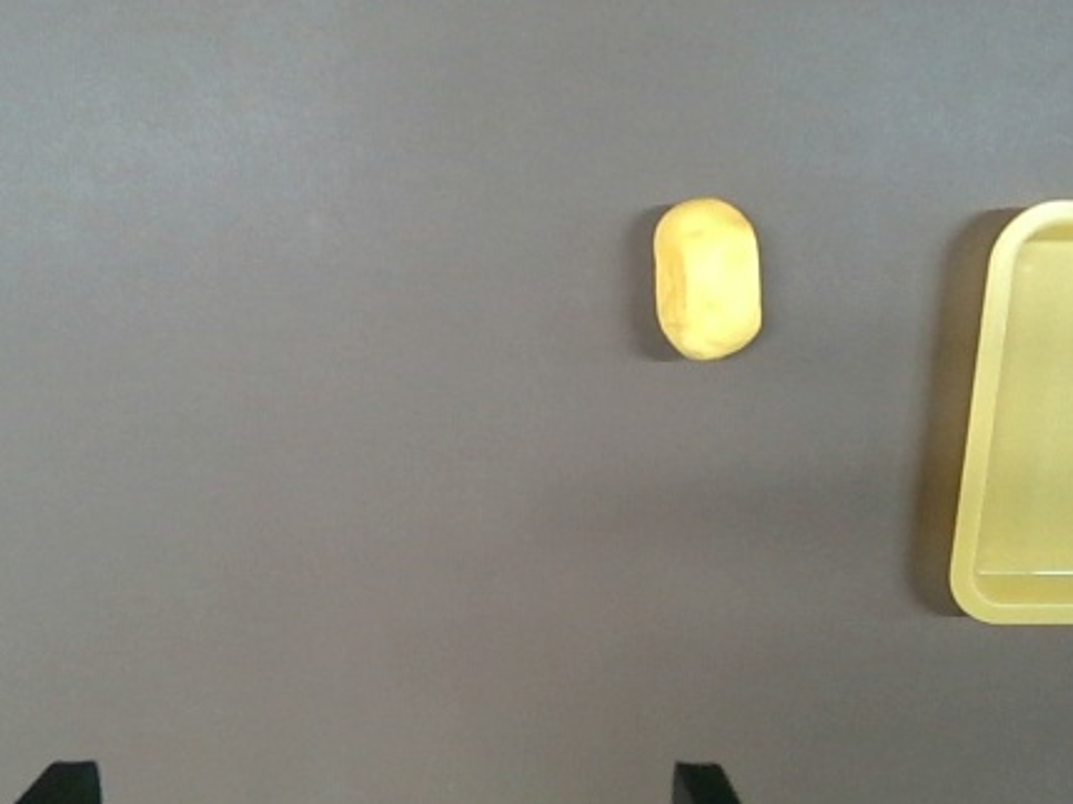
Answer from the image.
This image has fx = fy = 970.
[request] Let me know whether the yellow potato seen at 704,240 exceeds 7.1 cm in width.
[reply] no
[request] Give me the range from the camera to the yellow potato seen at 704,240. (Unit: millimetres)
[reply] 530 mm
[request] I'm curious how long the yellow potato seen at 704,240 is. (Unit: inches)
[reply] 3.5 in
